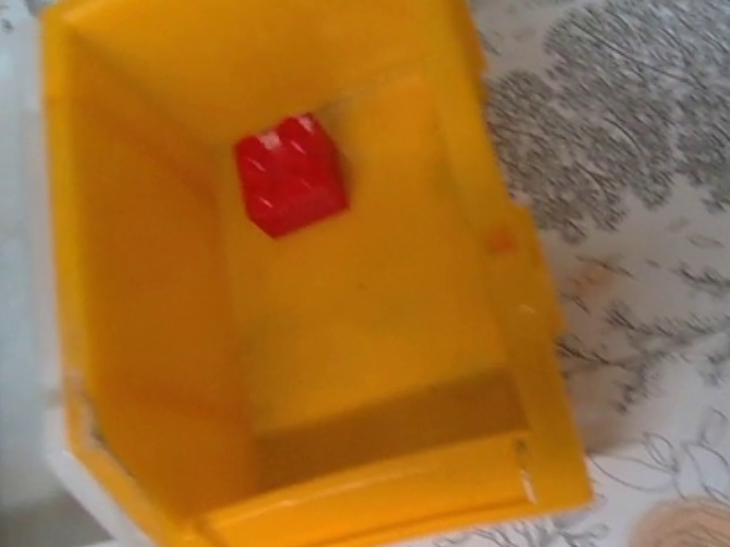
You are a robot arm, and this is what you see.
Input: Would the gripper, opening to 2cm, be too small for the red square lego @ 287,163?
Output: yes
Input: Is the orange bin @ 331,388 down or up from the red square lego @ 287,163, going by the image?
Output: down
